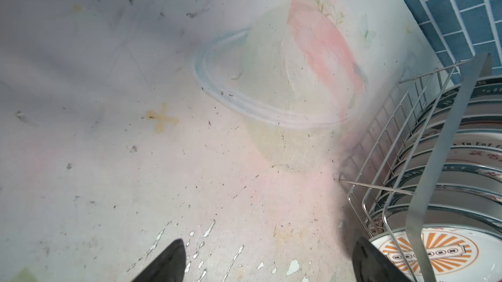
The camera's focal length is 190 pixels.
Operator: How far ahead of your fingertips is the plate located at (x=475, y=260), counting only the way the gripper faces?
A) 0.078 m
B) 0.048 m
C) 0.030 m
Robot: A
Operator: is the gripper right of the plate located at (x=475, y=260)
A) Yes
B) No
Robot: B
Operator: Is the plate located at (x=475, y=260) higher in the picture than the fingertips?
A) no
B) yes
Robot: A
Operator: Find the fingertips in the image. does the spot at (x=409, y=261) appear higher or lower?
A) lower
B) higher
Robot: A
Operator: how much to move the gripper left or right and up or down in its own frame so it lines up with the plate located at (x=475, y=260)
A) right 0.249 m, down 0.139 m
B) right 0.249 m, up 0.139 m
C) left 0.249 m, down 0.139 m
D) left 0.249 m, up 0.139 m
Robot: A
